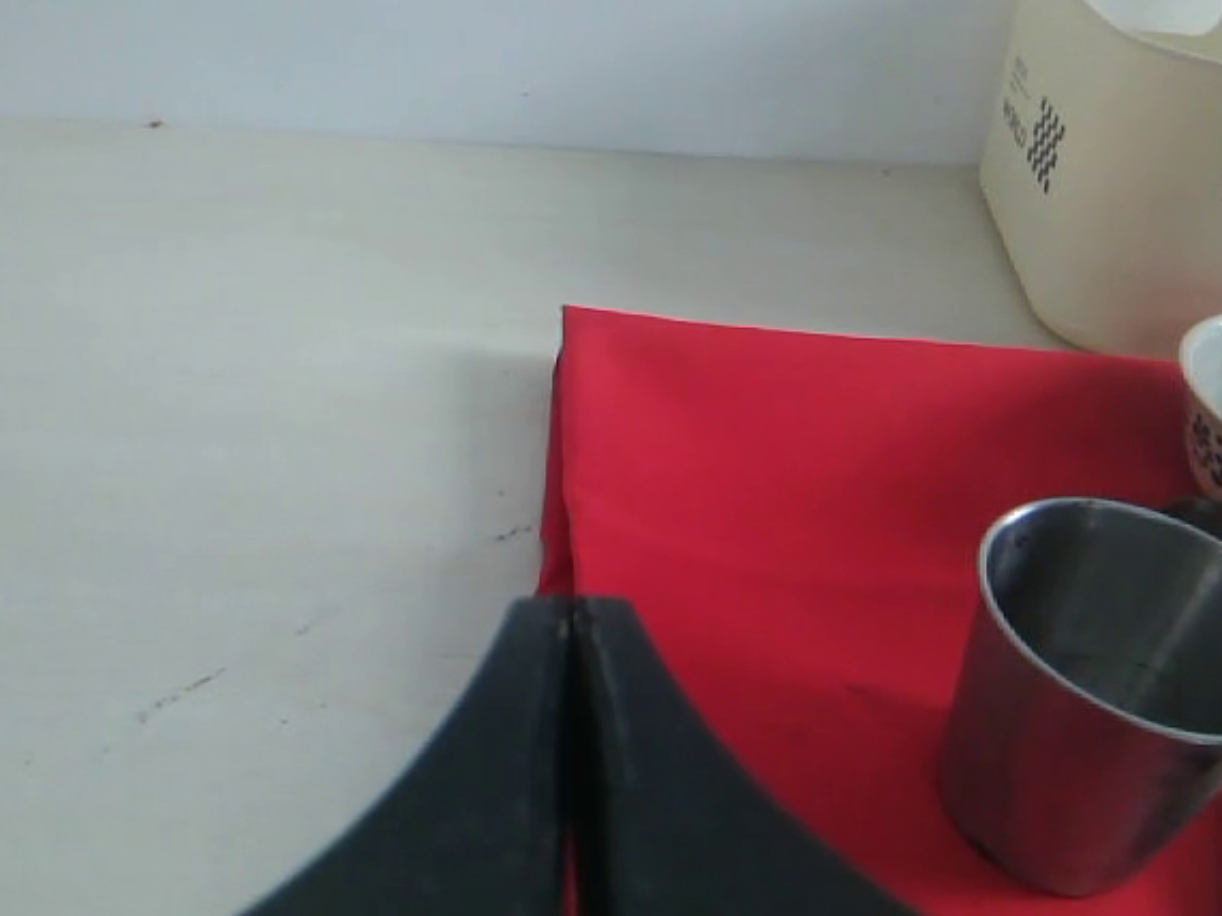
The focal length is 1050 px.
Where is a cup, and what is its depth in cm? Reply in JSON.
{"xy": [1075, 777], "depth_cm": 24.3}
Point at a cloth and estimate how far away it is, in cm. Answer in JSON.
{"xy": [786, 493], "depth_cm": 38.9}
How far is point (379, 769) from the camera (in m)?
0.301
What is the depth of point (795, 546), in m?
0.369
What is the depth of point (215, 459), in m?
0.405
